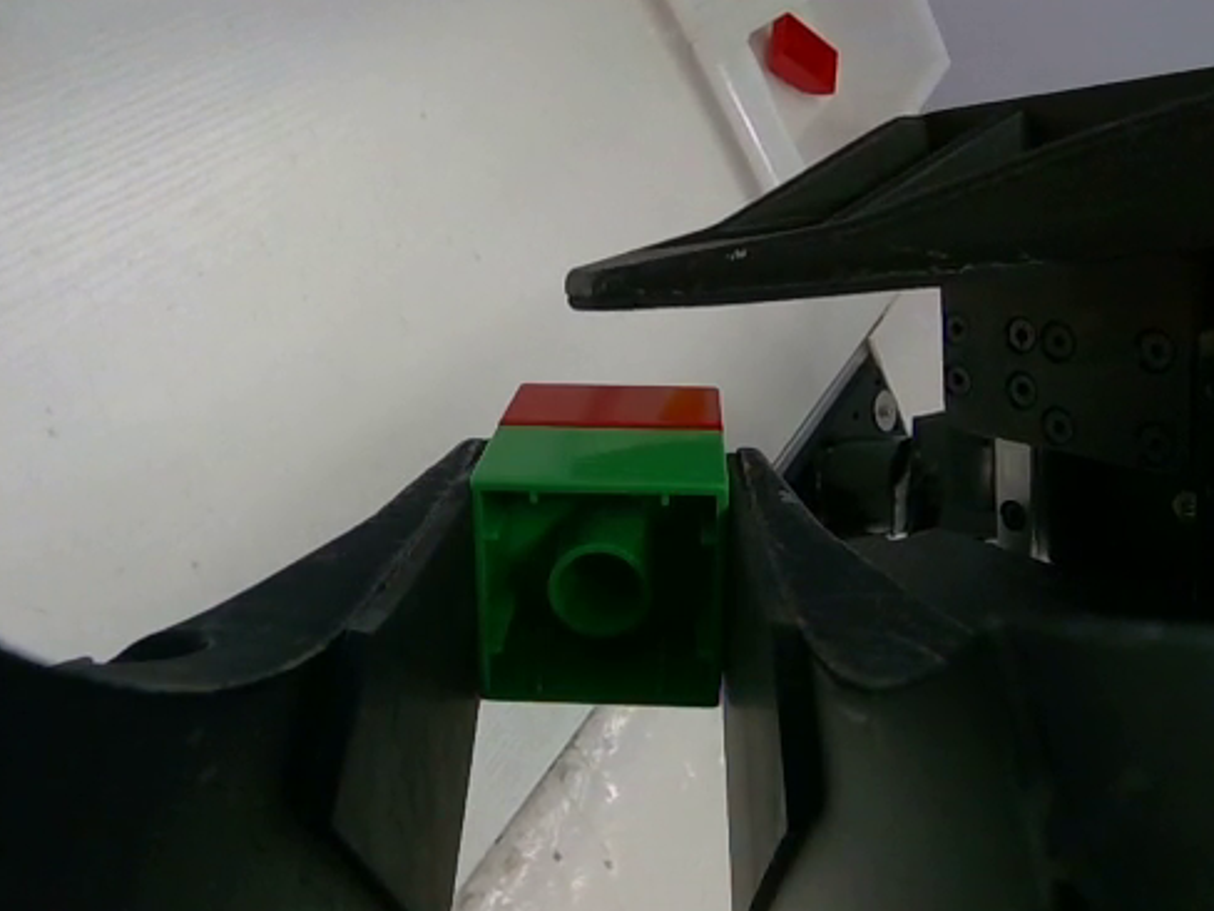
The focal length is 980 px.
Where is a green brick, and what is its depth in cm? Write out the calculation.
Position in the image: (598, 521)
Edges: (595, 703), (602, 429)
Size in the image = √((602 − 595)² + (703 − 429)²) = 274 px
Real size ≈ 3.5 cm
Depth = focal length × real size / size in the image = 980 × 3.5 / 274 = 12.5 cm
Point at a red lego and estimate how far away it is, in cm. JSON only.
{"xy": [802, 56], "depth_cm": 61.2}
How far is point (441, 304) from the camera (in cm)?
43.9
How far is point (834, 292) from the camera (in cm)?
13.5
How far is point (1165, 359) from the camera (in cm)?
15.0
